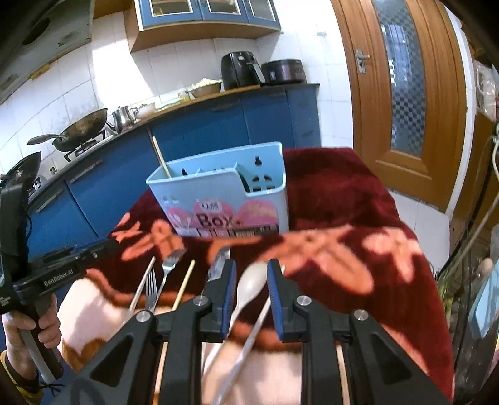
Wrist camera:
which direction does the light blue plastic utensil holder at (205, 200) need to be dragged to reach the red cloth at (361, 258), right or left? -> right
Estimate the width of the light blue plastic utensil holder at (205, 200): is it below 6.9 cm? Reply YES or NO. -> NO
